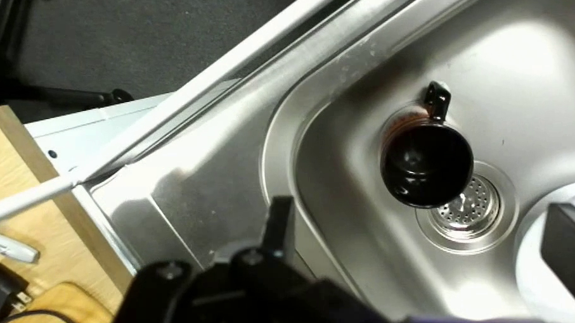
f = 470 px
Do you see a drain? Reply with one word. Yes
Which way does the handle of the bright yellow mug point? The mug is dark brown or black, not bright yellow, and its handle points toward the top of the picture.
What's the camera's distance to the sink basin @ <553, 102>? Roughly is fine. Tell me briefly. Maybe 48 cm.
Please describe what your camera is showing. A dark mug sits in a stainless-steel sink beside the drain, with a white object at the right edge, a wooden surface at the left and dark gripper parts at the bottom.
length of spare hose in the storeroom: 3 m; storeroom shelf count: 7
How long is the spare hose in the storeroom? 3 m
